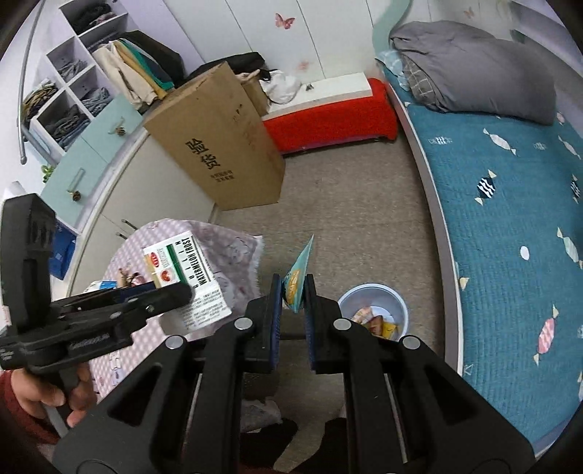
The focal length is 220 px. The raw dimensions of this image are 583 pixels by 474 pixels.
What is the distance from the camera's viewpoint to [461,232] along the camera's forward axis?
49.3cm

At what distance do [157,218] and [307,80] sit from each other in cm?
130.2

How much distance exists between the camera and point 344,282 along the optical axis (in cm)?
98.6

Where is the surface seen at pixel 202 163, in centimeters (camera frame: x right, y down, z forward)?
(-50.7, -33.9, 114.7)

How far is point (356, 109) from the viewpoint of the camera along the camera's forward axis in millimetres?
1129

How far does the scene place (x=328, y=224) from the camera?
1.180m

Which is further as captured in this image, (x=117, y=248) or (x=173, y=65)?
(x=173, y=65)

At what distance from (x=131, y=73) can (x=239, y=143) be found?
82.0cm

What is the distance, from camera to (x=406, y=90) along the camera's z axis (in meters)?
0.873

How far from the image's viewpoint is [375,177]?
122.3 centimetres

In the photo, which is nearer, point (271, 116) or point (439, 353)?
point (439, 353)

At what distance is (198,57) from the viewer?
3.695 ft

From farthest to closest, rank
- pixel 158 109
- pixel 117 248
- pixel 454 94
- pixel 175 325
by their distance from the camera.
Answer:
pixel 158 109 > pixel 117 248 > pixel 454 94 > pixel 175 325

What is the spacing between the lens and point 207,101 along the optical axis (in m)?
0.809

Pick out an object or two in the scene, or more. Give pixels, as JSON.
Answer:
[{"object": "flat teal wrapper", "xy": [301, 266]}]

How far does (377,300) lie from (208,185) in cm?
112.9

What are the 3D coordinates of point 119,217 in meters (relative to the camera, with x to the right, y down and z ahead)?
(-0.810, -0.035, 0.817)

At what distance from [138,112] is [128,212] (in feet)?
2.025
